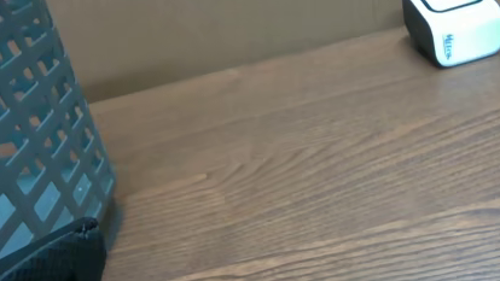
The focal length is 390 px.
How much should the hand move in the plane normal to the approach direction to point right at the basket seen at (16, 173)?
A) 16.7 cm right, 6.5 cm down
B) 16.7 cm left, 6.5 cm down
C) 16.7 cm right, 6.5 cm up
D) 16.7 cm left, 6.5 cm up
B) 16.7 cm left, 6.5 cm down
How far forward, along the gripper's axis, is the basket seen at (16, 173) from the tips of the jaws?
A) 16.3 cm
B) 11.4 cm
B) 11.4 cm
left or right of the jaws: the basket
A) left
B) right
A) left
